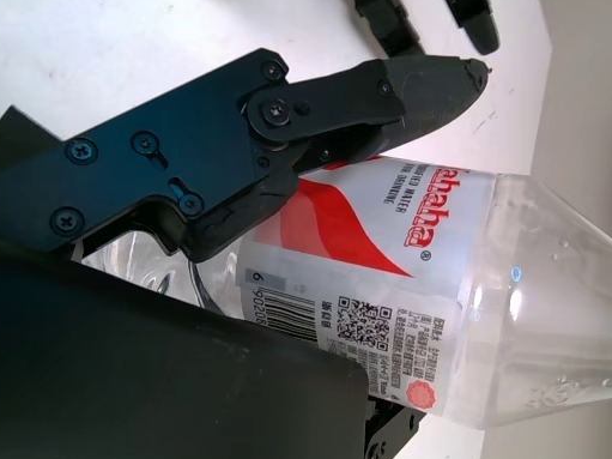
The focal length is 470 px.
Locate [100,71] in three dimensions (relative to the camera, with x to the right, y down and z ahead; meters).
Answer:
(-0.083, -0.064, 0.197)

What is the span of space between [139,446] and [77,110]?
0.549ft

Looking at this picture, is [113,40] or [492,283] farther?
[113,40]

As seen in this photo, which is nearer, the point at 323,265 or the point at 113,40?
the point at 323,265

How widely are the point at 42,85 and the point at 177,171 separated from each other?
0.455 ft

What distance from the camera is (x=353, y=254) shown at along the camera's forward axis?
93 millimetres

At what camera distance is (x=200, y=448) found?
6.3cm

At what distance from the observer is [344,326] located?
94mm

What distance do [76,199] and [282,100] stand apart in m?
0.036

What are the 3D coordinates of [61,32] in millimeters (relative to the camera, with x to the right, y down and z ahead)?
(-92, -74, 186)

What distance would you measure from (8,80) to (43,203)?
135 mm

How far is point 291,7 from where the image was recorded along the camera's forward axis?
27.9 cm

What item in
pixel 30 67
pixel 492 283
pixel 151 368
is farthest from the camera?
pixel 30 67

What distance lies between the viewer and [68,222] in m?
0.068

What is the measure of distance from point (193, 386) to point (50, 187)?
0.034 metres

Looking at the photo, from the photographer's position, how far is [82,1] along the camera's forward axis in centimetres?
19.1

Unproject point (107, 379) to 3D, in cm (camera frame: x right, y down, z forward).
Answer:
(-2.3, 1.7, 5.5)

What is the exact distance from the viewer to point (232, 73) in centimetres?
8.3

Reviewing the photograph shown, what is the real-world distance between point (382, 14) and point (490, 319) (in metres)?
0.272

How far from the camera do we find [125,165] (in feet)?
0.237

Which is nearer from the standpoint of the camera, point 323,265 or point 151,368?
point 151,368

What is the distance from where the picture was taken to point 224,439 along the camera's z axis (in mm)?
65

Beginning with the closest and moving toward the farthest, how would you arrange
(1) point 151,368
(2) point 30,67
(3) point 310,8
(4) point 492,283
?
(1) point 151,368, (4) point 492,283, (2) point 30,67, (3) point 310,8
